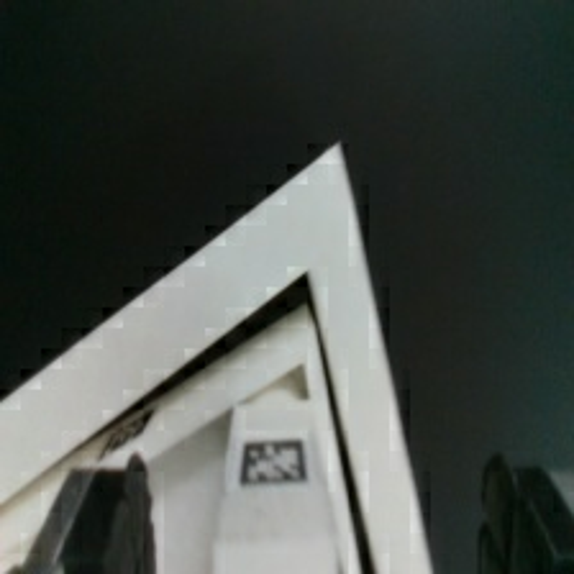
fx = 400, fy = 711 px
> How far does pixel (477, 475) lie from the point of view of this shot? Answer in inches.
Pixel (477, 475) sits about 7.8 in away.
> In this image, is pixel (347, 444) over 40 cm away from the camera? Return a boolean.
False
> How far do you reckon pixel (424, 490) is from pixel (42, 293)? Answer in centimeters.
Roughly 18.3 cm.
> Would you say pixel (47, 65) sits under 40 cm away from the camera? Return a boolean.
True
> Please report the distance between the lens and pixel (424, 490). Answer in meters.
About 0.196 m from the camera.
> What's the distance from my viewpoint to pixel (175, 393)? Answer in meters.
Approximately 0.162 m.
